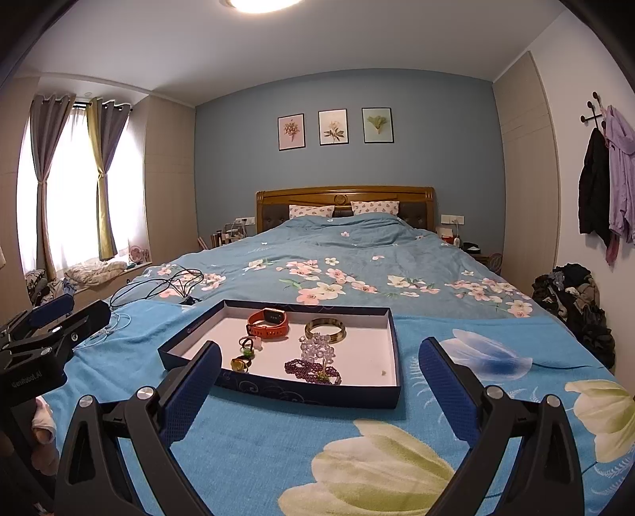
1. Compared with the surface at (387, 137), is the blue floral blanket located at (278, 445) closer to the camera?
yep
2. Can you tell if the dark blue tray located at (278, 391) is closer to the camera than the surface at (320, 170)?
yep
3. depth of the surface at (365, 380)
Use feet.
0.9
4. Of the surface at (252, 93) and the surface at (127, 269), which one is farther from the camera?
surface at (252, 93)
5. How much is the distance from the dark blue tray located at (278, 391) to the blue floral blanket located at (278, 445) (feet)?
0.2
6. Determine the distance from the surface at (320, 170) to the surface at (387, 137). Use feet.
2.5
